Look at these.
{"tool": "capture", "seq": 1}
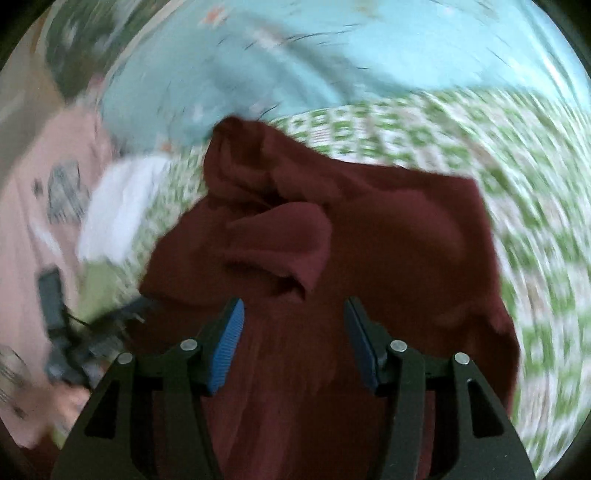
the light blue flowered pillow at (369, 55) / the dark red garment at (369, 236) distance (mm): 331
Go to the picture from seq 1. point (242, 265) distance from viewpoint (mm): 268
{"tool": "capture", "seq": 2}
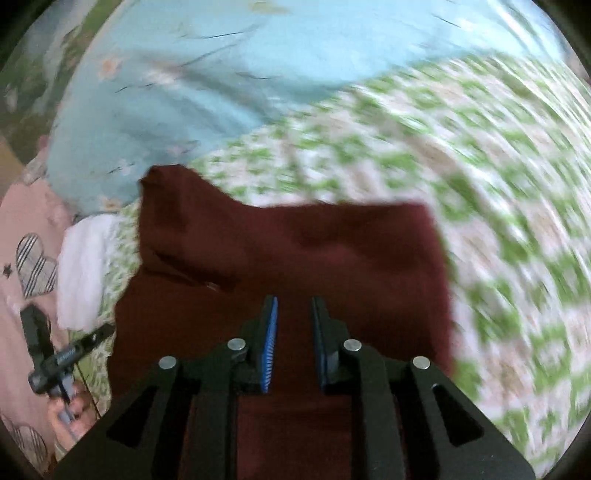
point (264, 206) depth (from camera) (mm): 273
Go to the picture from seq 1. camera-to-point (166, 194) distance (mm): 501
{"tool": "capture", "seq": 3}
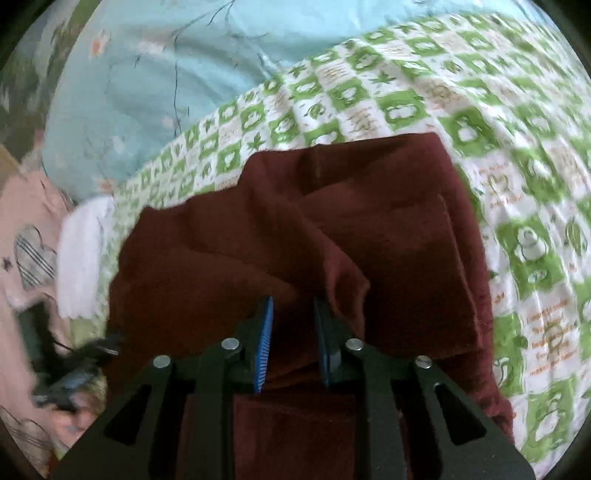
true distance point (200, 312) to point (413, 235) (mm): 140
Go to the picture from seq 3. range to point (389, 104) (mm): 160
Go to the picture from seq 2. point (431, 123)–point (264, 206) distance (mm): 222
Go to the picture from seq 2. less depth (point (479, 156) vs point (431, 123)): point (479, 156)
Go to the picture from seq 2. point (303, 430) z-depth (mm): 120
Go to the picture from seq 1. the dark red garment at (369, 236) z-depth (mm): 216
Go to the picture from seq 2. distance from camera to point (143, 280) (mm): 305
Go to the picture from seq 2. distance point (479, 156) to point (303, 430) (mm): 275
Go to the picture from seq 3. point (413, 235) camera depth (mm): 102
